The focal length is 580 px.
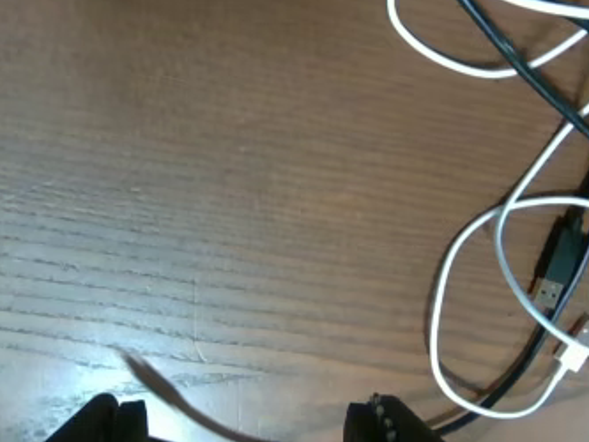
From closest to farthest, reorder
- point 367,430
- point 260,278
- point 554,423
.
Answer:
point 367,430 → point 260,278 → point 554,423

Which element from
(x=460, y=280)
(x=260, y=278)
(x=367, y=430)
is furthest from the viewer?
(x=460, y=280)

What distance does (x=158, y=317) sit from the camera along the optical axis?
9.27 inches

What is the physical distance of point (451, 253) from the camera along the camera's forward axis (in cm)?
27.2

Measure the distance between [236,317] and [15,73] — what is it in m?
0.130

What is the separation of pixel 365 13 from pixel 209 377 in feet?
0.545

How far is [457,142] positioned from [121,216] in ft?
0.487

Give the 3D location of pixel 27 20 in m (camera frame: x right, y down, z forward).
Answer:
(-0.094, -0.071, 0.195)

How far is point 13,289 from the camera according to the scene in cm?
21.4

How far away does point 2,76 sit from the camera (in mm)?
197

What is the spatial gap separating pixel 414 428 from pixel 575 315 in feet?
0.846

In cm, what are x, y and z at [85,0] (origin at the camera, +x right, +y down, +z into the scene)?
(-7.5, -7.9, 20.0)

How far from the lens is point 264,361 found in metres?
0.256

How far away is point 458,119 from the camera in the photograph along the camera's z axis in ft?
0.845

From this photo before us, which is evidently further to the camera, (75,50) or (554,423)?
(554,423)

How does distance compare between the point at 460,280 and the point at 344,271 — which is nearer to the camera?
the point at 344,271

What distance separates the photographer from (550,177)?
0.920 ft

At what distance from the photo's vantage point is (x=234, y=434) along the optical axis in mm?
260

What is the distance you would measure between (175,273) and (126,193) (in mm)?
39

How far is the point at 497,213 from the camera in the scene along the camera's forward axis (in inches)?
10.85

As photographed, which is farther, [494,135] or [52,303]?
[494,135]

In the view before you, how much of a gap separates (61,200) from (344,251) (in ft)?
0.394

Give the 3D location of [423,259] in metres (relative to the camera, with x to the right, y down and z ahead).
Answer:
(0.058, 0.017, 0.269)
